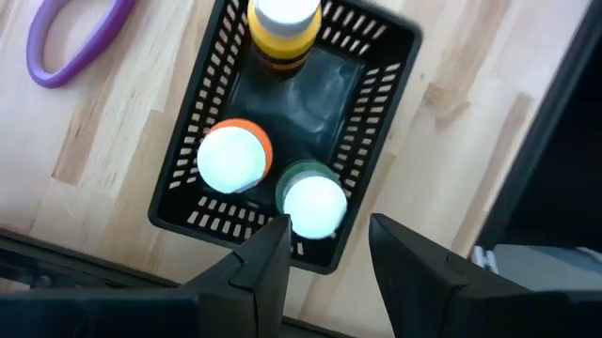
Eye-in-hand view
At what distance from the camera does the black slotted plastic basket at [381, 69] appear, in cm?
approximately 19.3 centimetres

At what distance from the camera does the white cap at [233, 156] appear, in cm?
approximately 11.6 centimetres

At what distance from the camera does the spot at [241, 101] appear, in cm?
approximately 21.0 centimetres

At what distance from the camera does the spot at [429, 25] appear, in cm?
approximately 22.3 centimetres

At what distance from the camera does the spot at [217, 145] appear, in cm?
approximately 11.4 centimetres

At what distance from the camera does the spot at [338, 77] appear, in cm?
approximately 21.6 centimetres

